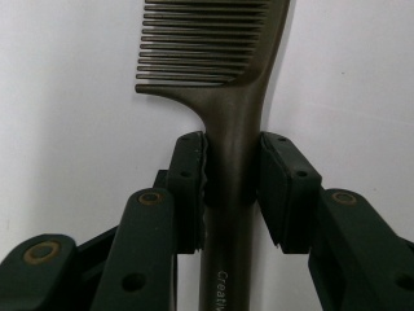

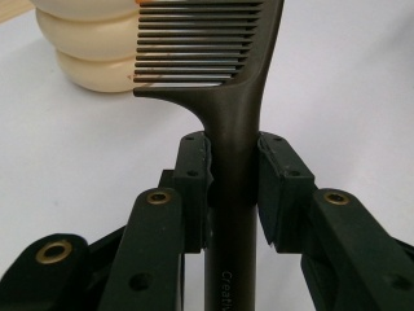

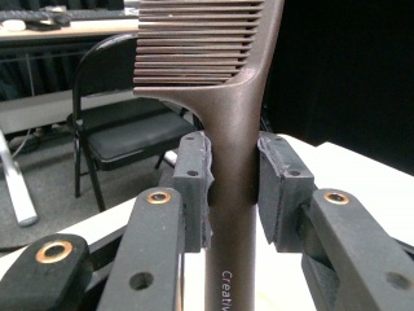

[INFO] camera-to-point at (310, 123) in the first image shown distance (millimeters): 108
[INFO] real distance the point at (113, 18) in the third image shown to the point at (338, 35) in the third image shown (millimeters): 917
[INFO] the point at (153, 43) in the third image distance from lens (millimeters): 100
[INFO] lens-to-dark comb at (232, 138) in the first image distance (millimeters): 89
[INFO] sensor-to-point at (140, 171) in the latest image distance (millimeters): 1542
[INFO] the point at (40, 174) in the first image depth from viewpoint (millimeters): 111
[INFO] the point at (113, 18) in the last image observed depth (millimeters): 1180
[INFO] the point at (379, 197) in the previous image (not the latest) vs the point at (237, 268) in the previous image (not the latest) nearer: point at (237, 268) in the previous image (not the latest)
